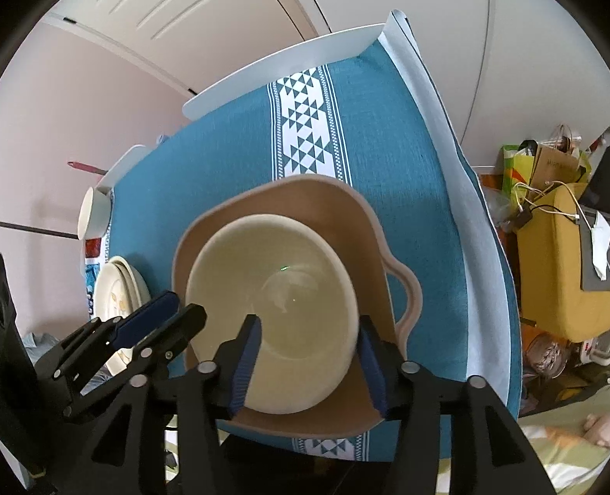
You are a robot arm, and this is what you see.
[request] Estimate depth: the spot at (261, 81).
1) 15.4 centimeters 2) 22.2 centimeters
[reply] 2
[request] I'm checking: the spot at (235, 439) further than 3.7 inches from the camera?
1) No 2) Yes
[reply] 2
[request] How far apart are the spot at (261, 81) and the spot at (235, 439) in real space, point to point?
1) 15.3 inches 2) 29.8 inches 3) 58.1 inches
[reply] 1
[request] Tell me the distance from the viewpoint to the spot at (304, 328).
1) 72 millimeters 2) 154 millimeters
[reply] 2
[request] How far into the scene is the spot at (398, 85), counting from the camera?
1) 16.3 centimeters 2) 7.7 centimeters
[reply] 1
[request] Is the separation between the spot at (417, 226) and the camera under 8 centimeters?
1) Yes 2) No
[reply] 2
